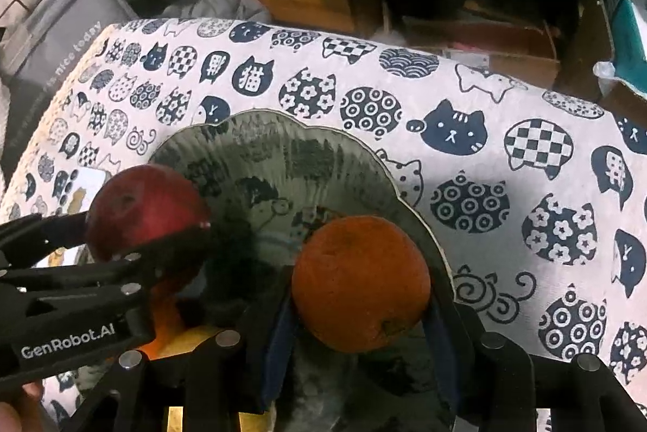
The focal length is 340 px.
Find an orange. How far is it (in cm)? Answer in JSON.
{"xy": [360, 276], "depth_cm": 9.1}
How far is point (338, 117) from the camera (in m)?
0.215
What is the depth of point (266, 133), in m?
0.220
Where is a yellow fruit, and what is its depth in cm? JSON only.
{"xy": [257, 429], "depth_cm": 11.6}
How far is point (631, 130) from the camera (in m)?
0.155
